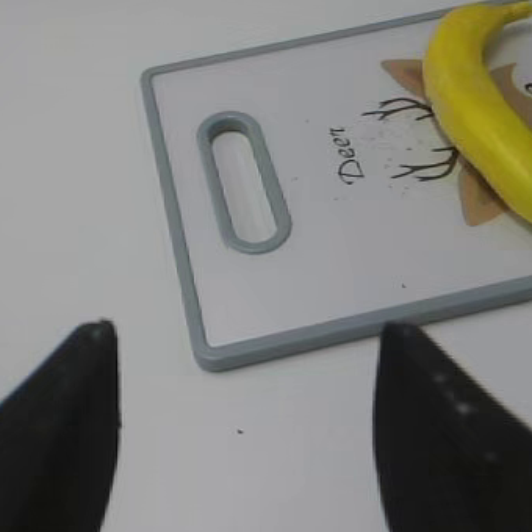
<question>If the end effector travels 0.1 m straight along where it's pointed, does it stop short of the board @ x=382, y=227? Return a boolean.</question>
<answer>true</answer>
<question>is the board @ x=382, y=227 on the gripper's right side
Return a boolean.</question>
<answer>true</answer>
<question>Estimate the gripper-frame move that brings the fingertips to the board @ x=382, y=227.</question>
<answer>right 0.078 m, then down 0.099 m, then forward 0.280 m</answer>
